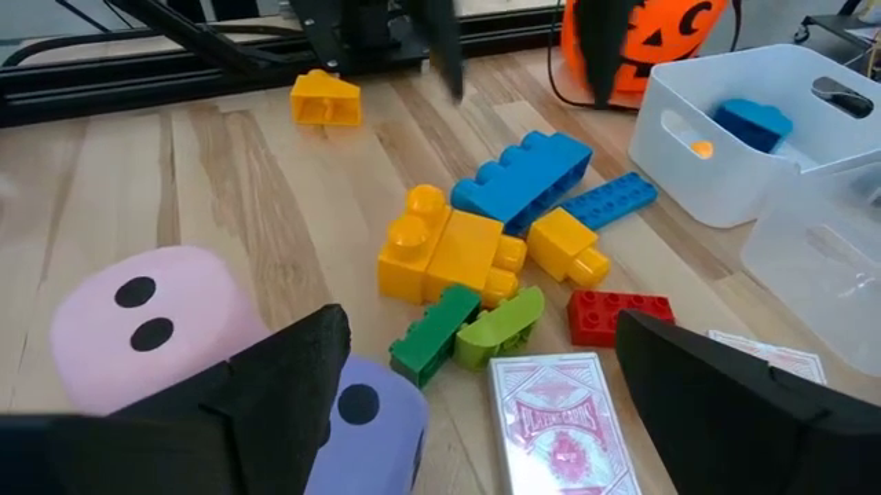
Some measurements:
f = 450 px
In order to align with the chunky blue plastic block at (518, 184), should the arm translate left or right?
Going by the photo, right.

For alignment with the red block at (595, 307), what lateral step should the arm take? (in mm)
Roughly 90mm to the right for the red block at (595, 307).

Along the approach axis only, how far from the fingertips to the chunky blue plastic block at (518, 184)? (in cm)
24.8cm from the fingertips.

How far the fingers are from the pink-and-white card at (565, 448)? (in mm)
Approximately 159mm.

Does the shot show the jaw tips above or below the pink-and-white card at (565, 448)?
The jaw tips appear above the pink-and-white card at (565, 448) in the shot.

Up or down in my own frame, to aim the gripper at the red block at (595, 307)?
For pointing at the red block at (595, 307), the required vertical shift in the gripper frame is down.

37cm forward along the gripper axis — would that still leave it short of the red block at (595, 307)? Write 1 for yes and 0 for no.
0

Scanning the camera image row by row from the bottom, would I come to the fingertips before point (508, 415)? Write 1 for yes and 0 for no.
0.

